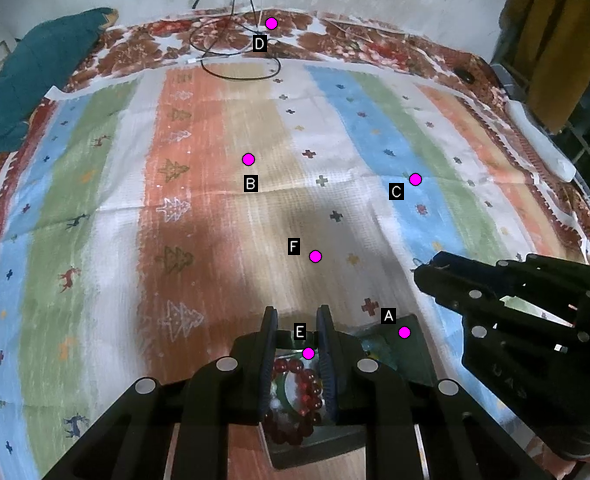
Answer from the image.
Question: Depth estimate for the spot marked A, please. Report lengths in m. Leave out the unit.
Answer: 0.209

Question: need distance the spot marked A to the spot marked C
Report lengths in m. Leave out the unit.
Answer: 0.264

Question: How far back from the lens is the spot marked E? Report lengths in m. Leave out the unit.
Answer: 0.220

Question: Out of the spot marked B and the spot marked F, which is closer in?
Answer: spot marked F

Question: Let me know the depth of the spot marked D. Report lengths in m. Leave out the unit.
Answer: 0.626

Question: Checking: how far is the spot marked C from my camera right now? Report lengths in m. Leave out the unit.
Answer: 0.382

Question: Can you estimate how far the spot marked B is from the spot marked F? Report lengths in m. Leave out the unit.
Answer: 0.164

